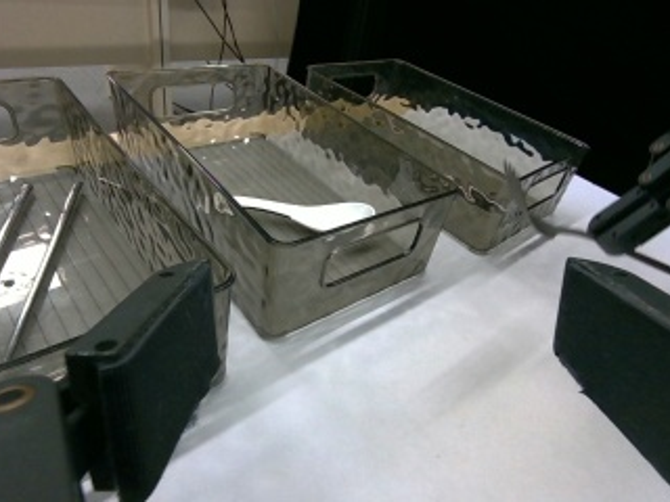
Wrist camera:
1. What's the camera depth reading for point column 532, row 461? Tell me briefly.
24.3 centimeters.
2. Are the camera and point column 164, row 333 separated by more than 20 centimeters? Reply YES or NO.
NO
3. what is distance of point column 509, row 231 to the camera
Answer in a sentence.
The camera is 40.7 centimeters from point column 509, row 231.
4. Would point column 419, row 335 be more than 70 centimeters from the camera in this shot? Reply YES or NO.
NO
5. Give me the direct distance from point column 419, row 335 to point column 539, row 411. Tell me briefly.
Roughly 8.5 centimeters.
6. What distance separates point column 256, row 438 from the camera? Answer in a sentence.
I'd say 23.0 centimeters.
